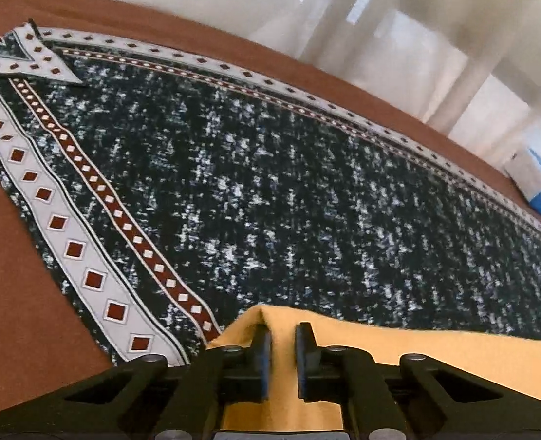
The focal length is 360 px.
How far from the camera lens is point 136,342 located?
15.2 cm

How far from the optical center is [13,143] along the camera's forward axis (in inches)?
7.31

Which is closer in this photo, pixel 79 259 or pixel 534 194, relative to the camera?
pixel 79 259

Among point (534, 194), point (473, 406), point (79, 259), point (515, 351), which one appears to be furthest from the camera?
point (534, 194)

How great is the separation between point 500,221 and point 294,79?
28.4cm

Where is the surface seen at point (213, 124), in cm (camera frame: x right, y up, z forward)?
(-4.2, 7.1, 26.2)

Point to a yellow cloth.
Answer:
[435, 353]

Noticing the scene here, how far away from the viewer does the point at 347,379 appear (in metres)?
0.081

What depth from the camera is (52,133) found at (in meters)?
0.201

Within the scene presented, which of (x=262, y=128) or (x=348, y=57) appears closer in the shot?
(x=262, y=128)

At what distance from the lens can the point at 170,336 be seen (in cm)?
16.0

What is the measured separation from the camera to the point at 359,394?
2.81 inches

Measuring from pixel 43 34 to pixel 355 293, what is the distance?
1.143 ft

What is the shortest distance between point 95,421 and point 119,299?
0.360ft

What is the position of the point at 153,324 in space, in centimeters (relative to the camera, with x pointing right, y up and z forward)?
(-5.5, -4.9, 16.1)

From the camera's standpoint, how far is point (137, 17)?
1.111ft

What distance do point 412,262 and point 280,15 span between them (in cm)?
31.3

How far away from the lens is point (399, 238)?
0.269m

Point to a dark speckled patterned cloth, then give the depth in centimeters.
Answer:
(265, 187), 24.4 centimeters
